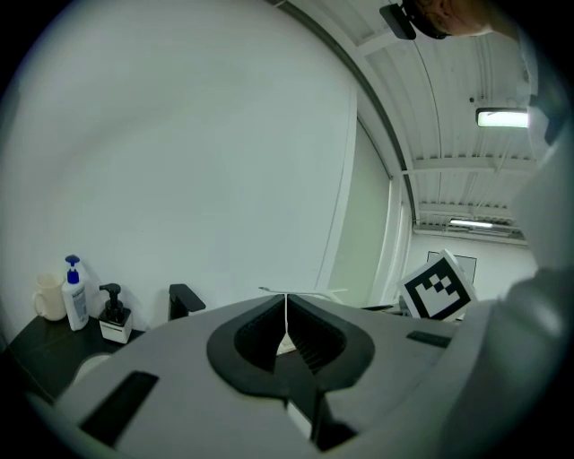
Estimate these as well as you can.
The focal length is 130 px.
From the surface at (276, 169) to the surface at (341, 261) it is 85.3 cm.
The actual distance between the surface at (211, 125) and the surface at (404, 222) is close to 341.9 cm.
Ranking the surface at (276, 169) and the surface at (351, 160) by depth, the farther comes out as the surface at (351, 160).
